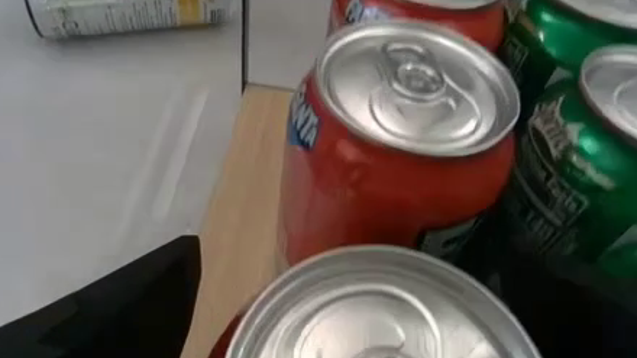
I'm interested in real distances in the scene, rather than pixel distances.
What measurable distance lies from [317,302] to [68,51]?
373 mm

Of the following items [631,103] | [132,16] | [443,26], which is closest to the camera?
[631,103]

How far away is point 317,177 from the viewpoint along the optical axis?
12.4 centimetres

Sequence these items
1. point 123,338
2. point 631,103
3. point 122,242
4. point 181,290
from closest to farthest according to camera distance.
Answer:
point 123,338 < point 181,290 < point 631,103 < point 122,242

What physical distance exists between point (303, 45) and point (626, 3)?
0.28 metres

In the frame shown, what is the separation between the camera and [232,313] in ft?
0.67

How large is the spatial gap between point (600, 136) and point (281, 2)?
37.8 cm

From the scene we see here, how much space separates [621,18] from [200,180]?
240mm

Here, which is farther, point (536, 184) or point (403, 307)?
point (536, 184)

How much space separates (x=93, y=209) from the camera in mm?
285

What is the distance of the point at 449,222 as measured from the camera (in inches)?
4.75

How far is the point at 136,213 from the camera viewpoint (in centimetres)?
28.6

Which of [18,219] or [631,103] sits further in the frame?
[18,219]

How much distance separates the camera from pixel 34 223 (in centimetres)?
27.3

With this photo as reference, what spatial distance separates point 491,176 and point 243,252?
0.451 ft

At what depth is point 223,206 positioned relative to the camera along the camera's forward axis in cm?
24.3

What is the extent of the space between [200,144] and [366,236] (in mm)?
228

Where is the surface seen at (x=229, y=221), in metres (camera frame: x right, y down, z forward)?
(-0.045, 0.021, 0.237)

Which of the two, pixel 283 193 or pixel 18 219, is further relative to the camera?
pixel 18 219

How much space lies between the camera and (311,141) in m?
0.12

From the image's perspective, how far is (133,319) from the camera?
0.07 meters

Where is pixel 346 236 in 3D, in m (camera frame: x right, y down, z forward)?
(0.007, 0.016, 0.127)

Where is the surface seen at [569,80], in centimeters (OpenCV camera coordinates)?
(7.6, -3.0, 14.3)
